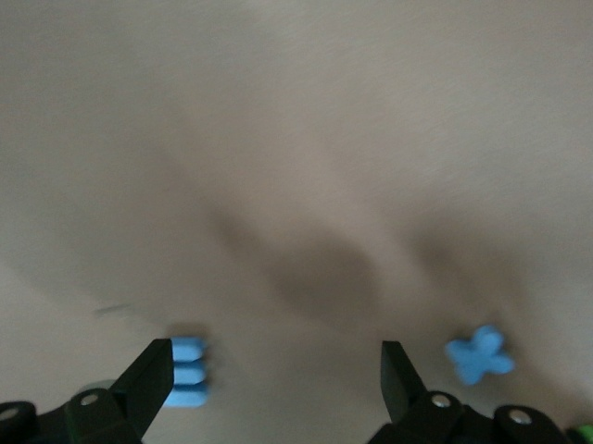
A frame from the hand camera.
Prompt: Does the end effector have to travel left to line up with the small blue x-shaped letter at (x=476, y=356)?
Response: no

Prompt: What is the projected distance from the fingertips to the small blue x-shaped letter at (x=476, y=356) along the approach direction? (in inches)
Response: 0.3 inches

